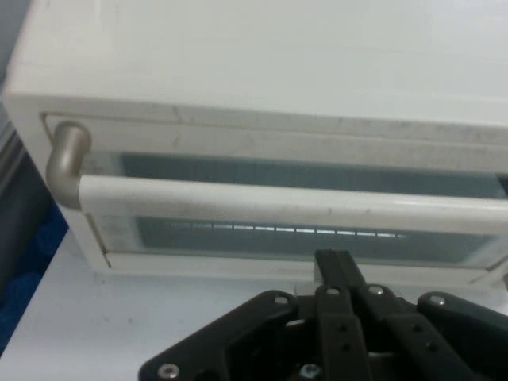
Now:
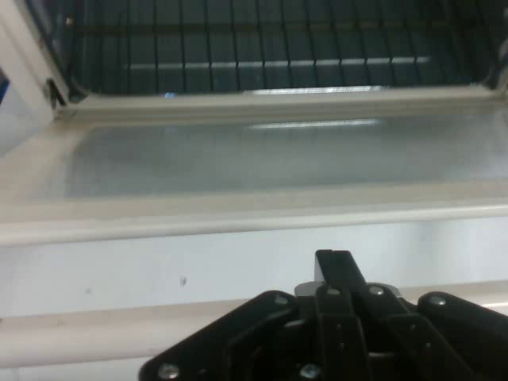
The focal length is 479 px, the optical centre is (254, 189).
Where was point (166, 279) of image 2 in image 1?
out of view
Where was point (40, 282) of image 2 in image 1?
out of view
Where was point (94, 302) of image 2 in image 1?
out of view
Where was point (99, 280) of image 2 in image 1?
out of view
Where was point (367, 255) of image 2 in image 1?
out of view
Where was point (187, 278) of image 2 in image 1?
out of view
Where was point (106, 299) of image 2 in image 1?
out of view
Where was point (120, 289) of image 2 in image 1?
out of view
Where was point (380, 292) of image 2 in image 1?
on the gripper
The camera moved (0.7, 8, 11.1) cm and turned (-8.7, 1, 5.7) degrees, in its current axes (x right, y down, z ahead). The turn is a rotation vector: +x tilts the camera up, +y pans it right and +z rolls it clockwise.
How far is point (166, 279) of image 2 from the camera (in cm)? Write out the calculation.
Same point in image 1: out of view, so can't triangulate
Depth by eye ~ 40.8 cm
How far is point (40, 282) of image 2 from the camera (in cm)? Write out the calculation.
Same point in image 1: out of view, so can't triangulate
Depth by eye ~ 39.9 cm
